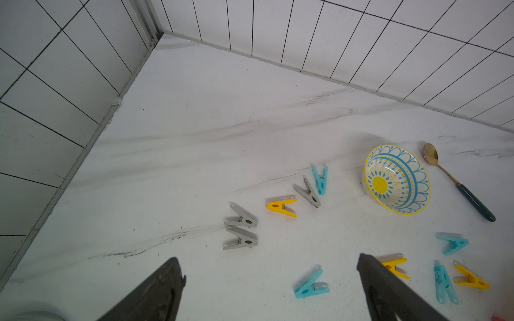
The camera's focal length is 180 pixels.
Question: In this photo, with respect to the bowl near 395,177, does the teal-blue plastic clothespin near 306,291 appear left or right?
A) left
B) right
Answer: A

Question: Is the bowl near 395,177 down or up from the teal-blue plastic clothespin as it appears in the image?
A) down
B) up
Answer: B

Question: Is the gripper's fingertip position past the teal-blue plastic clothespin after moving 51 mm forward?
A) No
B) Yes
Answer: A

